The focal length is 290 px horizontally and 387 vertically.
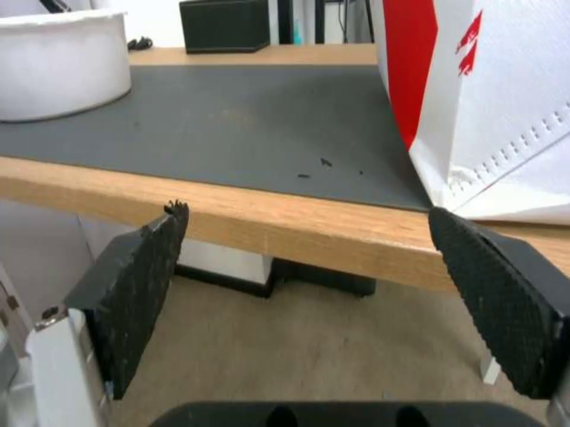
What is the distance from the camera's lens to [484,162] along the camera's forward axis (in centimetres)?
17.7

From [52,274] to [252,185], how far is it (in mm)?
1408

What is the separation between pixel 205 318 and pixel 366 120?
116.5 cm

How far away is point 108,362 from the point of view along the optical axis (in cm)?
7.4

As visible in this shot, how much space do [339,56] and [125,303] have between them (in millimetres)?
635

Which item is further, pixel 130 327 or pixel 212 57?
pixel 212 57

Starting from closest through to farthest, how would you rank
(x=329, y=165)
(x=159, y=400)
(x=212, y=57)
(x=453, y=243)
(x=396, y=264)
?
(x=453, y=243)
(x=396, y=264)
(x=329, y=165)
(x=212, y=57)
(x=159, y=400)

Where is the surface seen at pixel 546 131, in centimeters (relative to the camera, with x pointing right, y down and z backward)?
(14.7, -3.6, -16.3)

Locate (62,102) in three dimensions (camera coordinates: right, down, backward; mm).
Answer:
(-328, -122, -413)

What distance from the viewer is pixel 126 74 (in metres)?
0.49

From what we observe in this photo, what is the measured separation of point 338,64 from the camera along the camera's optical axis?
0.57 m

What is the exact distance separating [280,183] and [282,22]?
2.777 feet

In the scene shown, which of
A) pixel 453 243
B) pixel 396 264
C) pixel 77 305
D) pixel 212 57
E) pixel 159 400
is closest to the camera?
pixel 77 305

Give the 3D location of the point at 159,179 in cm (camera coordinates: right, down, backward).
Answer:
(-12.3, -2.5, -27.4)

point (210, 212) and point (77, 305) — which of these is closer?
point (77, 305)

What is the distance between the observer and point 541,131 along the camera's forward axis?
0.537ft

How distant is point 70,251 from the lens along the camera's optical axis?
1284 millimetres

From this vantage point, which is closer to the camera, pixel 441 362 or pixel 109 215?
pixel 109 215

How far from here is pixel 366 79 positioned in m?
0.47

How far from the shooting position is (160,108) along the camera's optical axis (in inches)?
17.26

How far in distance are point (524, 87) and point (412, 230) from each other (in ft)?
0.28

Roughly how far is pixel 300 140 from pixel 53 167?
0.901 ft

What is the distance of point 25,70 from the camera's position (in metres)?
0.38
